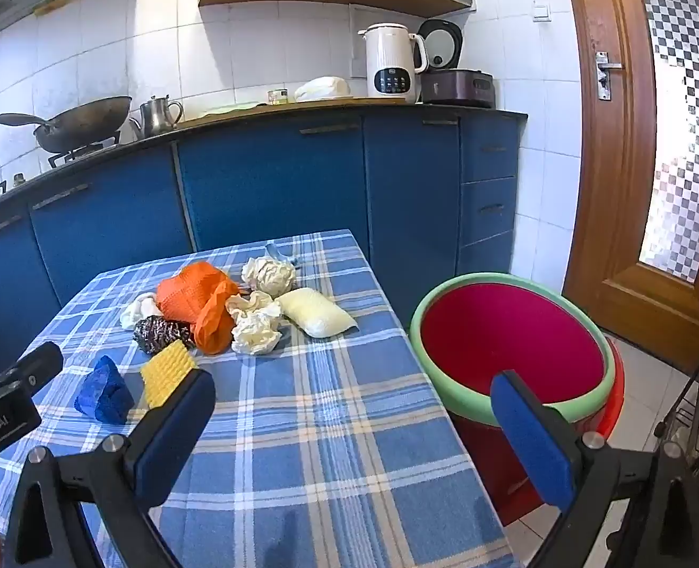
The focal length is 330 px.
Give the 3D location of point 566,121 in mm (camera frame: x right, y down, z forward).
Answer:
(818, -613, 915)

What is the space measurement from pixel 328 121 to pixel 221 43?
0.662 m

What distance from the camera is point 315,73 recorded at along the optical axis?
1111 millimetres

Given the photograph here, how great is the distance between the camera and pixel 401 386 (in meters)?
0.251

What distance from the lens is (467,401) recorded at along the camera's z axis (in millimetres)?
246

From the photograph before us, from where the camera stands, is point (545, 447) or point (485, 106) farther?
point (485, 106)

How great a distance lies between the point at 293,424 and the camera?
0.223 m

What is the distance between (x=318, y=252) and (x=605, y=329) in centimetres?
119.3

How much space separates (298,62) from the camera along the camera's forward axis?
1058 millimetres

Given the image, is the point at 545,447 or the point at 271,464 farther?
the point at 271,464

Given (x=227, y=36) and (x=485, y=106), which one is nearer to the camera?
(x=227, y=36)

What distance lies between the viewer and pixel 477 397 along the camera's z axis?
244mm

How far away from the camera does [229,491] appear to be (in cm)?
17.1

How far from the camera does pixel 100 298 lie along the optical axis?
0.442 metres

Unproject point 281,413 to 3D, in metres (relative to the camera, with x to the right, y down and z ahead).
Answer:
(-0.053, 0.100, 0.233)

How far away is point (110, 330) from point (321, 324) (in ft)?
0.989

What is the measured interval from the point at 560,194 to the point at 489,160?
0.335 metres

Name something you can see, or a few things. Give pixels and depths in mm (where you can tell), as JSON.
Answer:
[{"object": "wooden door", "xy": [676, 139]}, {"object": "green-rimmed red bin", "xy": [512, 341], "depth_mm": 436}]
